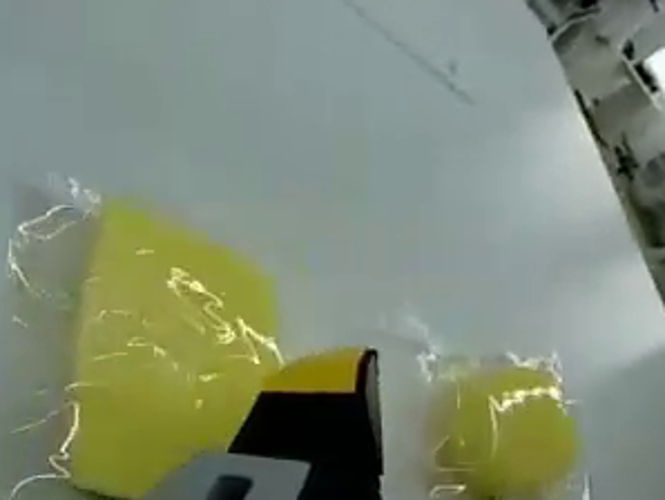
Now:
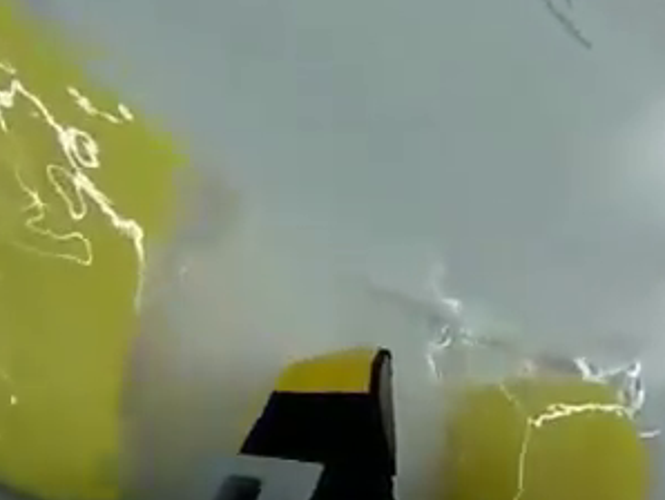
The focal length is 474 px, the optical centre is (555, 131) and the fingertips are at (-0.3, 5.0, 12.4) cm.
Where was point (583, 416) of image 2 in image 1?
[532, 398]
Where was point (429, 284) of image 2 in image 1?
[406, 319]
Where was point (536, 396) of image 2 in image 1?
[486, 384]
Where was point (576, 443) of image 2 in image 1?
[529, 419]
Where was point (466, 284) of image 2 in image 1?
[428, 314]
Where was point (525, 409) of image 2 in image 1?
[488, 390]
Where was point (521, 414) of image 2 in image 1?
[486, 393]
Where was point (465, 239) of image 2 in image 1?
[420, 283]
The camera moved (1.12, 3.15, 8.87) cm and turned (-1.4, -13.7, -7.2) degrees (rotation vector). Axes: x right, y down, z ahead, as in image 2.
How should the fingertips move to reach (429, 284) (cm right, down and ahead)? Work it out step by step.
Match in image 1: (406, 319)
Lens distortion: too large to triangulate
Depth: about 17.0 cm
Right of the camera: about -4.8 cm
Down from the camera: about 5.9 cm
From the fingertips = (right, down, depth) - fingertips = (-4.8, 5.9, 17.0) - (-0.3, 5.0, 12.4) = (-4.5, 0.9, 4.6) cm
Would closing now pinch that exact spot? no
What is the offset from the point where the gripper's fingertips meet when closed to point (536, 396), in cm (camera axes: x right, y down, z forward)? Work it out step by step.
Match in image 1: (486, 384)
Lens distortion: too large to triangulate
Depth: about 14.2 cm
Right of the camera: about -0.6 cm
Down from the camera: about 8.9 cm
From the fingertips = (right, down, depth) - fingertips = (-0.6, 8.9, 14.2) - (-0.3, 5.0, 12.4) = (-0.3, 3.9, 1.8) cm
Would closing now pinch that exact spot? no
